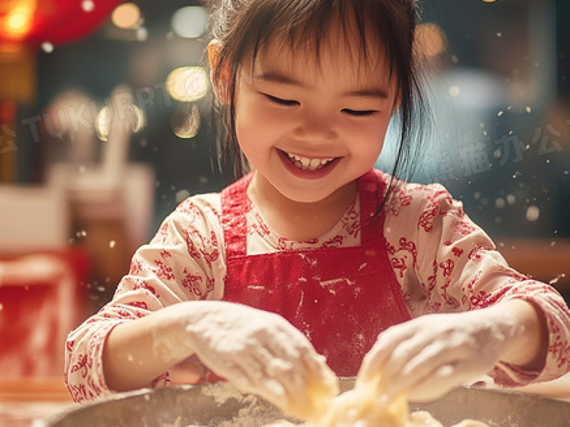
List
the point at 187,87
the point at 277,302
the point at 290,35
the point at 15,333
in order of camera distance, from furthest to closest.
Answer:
the point at 15,333
the point at 187,87
the point at 277,302
the point at 290,35

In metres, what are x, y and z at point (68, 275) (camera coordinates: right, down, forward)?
(-0.60, 0.17, 2.50)

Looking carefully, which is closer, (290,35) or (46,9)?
(290,35)

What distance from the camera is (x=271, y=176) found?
3.34 ft

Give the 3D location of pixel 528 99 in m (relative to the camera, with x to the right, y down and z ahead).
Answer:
(0.94, -0.44, 3.39)

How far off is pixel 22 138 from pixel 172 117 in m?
1.34

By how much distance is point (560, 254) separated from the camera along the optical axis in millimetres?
3461

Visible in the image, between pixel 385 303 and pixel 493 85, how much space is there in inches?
85.4

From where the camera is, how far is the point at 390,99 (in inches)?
39.3

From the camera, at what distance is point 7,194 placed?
10.2 feet

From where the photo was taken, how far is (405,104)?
41.7 inches

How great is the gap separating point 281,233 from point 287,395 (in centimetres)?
45

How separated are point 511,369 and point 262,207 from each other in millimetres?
398

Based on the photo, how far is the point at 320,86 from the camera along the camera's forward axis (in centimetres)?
94

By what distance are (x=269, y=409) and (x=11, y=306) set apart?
1.30m

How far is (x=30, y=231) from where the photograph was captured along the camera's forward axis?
9.88 ft

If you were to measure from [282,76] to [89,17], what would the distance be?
111cm

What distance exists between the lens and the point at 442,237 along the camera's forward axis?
43.3 inches

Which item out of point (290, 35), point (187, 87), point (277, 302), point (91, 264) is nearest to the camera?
point (290, 35)

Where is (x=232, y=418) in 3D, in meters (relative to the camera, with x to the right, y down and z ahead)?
(-0.05, 0.21, 0.90)

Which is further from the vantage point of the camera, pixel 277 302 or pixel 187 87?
pixel 187 87

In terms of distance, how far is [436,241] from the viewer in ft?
3.66
